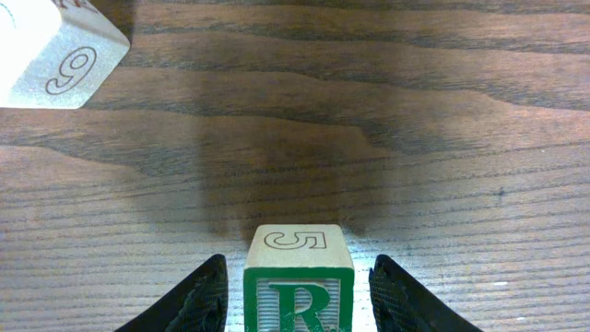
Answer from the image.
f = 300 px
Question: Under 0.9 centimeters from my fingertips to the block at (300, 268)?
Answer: no

